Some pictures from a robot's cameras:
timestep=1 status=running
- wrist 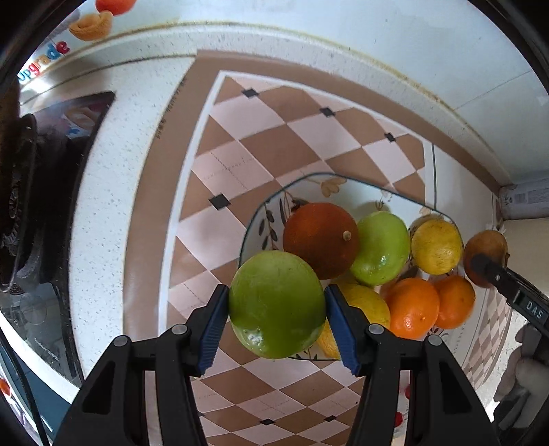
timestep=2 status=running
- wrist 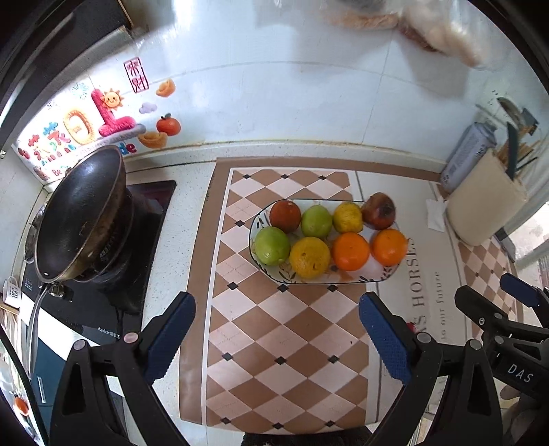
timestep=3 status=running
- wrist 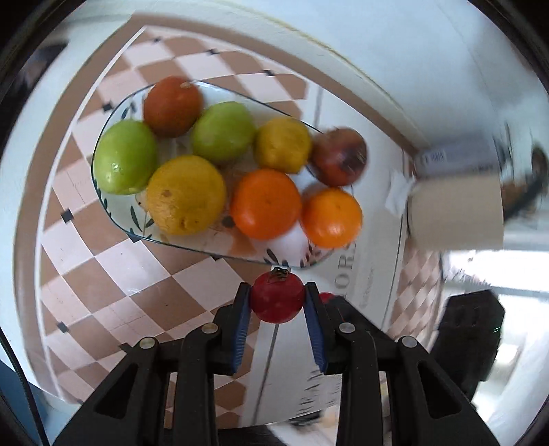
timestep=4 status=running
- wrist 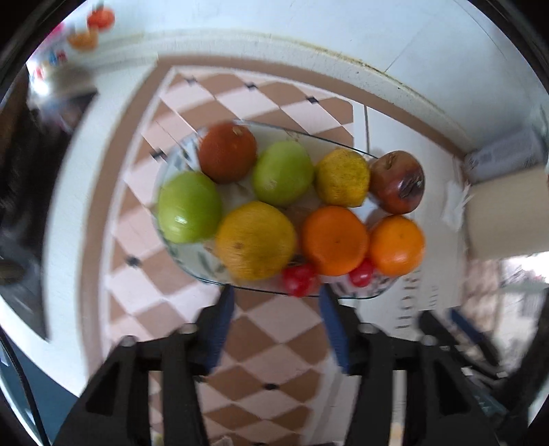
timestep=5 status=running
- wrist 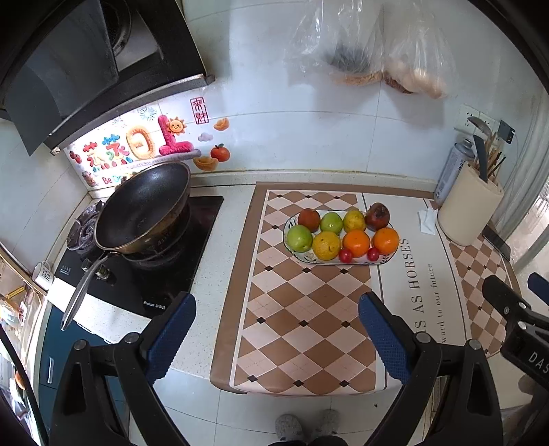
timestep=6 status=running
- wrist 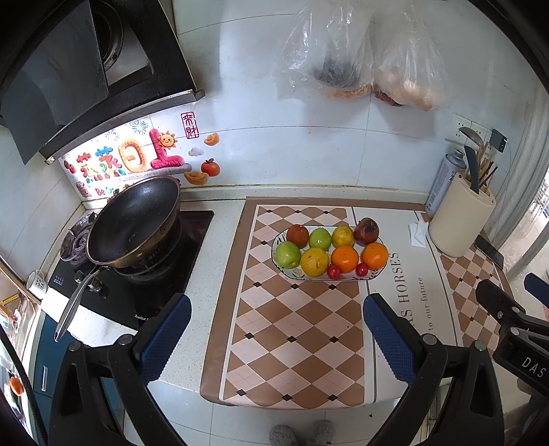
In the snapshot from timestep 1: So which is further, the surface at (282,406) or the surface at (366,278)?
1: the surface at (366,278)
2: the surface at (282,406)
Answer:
2
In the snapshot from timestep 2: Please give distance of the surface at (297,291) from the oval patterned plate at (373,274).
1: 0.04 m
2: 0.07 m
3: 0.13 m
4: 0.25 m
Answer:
3
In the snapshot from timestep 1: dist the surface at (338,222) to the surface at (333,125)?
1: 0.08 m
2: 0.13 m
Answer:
2
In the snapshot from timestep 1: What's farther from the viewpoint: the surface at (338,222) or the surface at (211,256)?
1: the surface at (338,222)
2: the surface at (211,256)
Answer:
2
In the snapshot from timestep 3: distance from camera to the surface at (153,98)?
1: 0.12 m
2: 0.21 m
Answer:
1
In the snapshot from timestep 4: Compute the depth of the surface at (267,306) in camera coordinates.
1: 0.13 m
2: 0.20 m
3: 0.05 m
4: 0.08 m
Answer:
2
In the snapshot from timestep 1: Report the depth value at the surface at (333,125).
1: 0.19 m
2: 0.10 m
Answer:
1
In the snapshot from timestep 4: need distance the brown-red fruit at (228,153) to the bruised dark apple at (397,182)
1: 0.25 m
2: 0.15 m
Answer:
2
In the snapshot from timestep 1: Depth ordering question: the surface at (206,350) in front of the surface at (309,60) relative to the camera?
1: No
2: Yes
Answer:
2
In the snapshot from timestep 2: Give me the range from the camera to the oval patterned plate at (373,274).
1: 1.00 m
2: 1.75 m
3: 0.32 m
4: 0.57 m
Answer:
3
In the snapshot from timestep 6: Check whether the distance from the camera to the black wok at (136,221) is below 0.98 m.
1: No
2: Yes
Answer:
2
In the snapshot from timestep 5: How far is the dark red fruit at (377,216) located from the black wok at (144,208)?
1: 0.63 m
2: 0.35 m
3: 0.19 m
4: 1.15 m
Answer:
1
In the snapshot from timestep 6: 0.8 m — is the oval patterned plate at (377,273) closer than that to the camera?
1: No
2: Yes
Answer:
2
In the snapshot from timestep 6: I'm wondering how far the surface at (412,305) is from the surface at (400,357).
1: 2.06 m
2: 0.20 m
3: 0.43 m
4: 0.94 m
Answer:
3
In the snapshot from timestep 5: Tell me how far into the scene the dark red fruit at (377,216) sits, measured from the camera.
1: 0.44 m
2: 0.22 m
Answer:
1
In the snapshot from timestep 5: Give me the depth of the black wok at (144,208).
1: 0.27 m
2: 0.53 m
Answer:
2
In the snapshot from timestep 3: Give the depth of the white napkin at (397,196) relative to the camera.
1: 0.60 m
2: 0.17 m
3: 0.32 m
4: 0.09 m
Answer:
3
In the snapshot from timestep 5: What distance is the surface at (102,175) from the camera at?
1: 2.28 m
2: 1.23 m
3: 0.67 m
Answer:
3
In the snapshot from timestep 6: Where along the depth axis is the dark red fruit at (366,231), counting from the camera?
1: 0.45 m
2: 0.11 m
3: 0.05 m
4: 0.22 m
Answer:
1
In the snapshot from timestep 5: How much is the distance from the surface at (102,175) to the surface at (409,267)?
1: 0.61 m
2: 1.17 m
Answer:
2
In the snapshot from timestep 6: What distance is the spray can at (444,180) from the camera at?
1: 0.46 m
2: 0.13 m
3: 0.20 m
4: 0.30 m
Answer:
1
